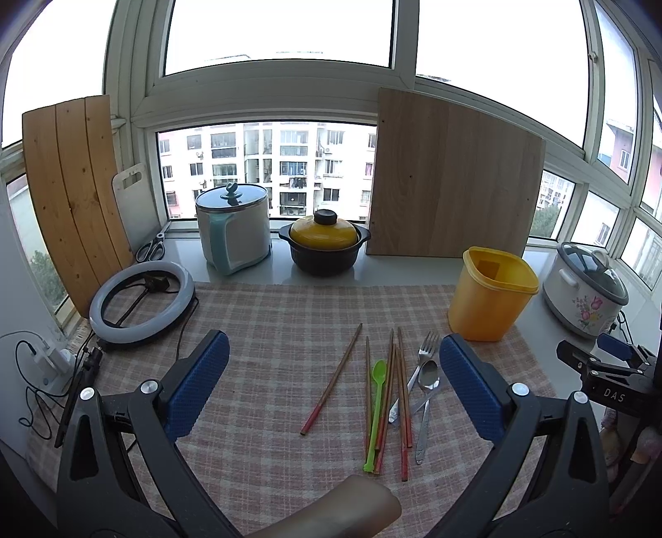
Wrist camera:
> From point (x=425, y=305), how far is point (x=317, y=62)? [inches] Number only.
23.0
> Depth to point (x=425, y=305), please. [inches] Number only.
19.2
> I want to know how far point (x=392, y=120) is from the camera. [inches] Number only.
19.6
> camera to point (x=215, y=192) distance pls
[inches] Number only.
21.3
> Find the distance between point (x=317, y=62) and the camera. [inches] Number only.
17.7
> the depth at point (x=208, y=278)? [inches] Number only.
20.0
